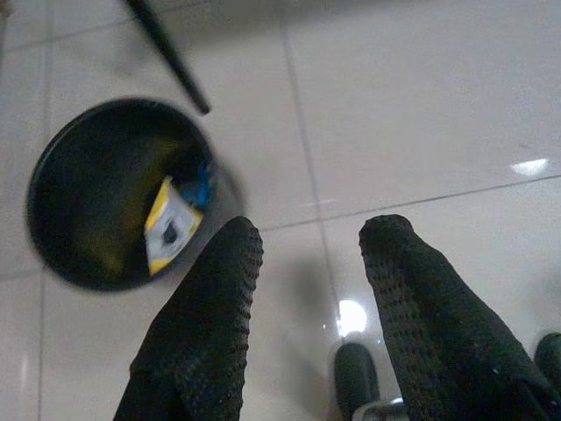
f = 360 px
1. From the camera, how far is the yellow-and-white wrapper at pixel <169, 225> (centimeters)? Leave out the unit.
54.4
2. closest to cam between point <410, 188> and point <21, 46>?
point <410, 188>
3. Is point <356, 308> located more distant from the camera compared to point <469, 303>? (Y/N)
Y
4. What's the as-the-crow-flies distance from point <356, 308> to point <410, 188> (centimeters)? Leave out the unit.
22.7
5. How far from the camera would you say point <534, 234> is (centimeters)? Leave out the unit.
57.8
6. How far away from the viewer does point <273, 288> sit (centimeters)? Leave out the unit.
60.6
